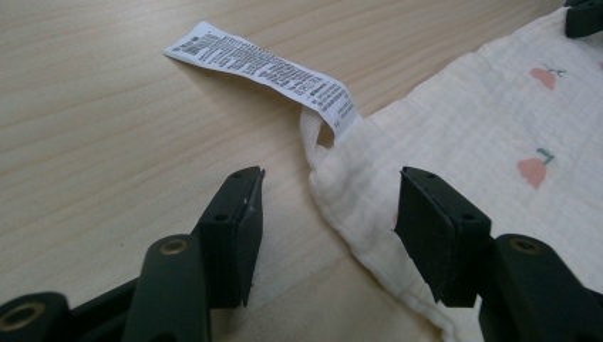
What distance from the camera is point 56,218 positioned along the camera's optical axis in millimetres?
96

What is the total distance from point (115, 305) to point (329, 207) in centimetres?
7.6

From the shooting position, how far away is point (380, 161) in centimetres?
13.5

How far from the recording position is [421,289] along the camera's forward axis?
0.112 metres

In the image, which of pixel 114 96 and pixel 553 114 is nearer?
pixel 114 96

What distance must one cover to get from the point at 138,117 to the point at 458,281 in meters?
0.119

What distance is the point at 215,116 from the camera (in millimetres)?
127

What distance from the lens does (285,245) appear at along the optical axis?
10.8cm

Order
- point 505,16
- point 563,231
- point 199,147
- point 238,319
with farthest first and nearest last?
1. point 505,16
2. point 563,231
3. point 199,147
4. point 238,319

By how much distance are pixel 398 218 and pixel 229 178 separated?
5.8 centimetres

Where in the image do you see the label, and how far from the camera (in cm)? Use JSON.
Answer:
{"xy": [266, 70], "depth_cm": 13.7}

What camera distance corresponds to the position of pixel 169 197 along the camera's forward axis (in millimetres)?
107

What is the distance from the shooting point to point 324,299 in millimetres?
103

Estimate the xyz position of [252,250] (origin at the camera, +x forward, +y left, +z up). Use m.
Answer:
(0.081, 0.013, -0.021)

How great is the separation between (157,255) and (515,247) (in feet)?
0.246

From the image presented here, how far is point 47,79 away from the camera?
4.63 inches

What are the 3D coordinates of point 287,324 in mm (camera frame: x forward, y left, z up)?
(97, 4, -48)
